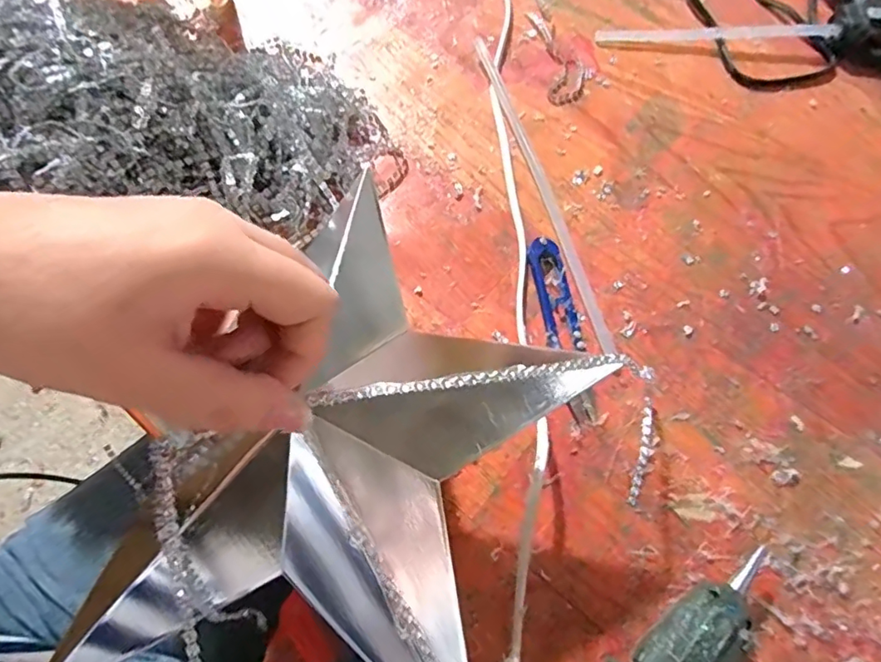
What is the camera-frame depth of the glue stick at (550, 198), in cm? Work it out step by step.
Opposite edges: (479, 38), (611, 353)
Real size across the view ≈ 23.5 cm
Apparent size = √((611 - 479)² + (353 - 38)²) = 342 px
Focal length ≈ 530 px
Distance = focal length × real size / apparent size = 530 × 23.5 / 342 = 36.4 cm
